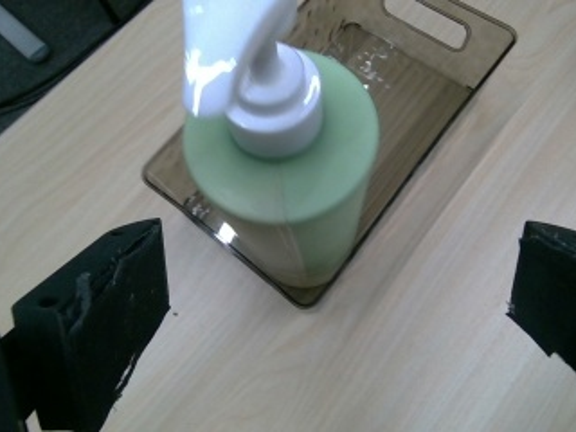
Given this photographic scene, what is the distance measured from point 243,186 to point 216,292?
19.0 centimetres

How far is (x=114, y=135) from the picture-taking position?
385 millimetres

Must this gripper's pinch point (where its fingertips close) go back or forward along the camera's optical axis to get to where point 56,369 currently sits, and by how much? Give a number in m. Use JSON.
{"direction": "back", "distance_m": 0.051}

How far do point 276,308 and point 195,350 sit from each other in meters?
0.072

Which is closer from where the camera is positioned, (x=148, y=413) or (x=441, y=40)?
(x=148, y=413)

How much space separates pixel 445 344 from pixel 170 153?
25.5cm

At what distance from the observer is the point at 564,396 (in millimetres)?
276

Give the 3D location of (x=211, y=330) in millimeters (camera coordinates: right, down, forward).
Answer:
(-61, 92, 318)

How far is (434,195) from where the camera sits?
333mm

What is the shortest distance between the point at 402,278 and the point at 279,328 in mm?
107

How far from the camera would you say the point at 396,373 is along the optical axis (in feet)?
0.965

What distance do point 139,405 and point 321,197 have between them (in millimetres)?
251

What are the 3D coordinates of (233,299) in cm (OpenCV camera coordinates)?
(-4.5, 6.9, 32.4)

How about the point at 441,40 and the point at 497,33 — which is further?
the point at 441,40

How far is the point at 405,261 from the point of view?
31.9 cm

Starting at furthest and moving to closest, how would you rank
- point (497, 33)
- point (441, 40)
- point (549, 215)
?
point (441, 40), point (549, 215), point (497, 33)

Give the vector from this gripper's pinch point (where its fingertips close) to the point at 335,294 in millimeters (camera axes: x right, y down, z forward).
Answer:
(25, 56, 204)

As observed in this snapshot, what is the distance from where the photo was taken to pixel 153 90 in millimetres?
396

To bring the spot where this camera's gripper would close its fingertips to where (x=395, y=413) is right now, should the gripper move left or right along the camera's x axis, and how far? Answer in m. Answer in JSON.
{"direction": "right", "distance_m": 0.065}

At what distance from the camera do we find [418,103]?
361 millimetres

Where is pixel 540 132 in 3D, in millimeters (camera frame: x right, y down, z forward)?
(227, -75, 340)

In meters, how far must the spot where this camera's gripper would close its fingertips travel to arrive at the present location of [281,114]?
0.051

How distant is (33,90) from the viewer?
3.969 feet

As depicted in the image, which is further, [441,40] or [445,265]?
[441,40]

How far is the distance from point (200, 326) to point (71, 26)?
4.380 ft

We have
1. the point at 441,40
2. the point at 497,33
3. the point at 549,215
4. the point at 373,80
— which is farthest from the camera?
the point at 373,80

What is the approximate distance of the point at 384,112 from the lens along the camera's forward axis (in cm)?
36.2
